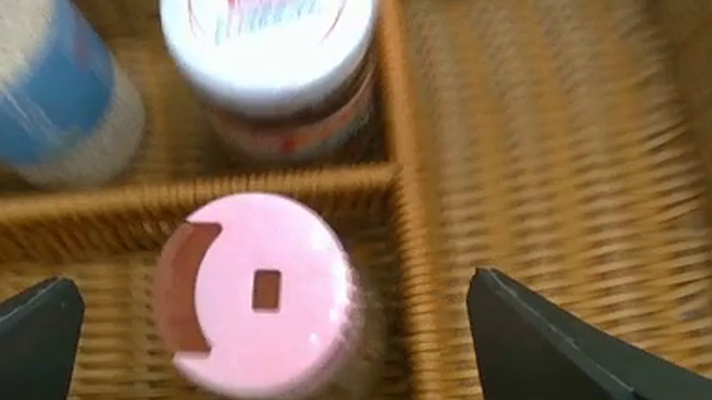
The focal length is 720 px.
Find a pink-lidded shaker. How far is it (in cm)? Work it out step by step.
Position in the image: (267, 320)
Edges: (175, 364), (354, 267)
Apparent size = √((354 - 175)² + (364 - 267)²) = 204 px
Physical size ≈ 4.6 cm
Distance from the camera = focal length · physical size / apparent size = 720 · 4.6 / 204 = 16.2 cm
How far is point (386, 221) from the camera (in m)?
0.260
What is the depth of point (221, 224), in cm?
17.2
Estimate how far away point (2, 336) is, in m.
0.112
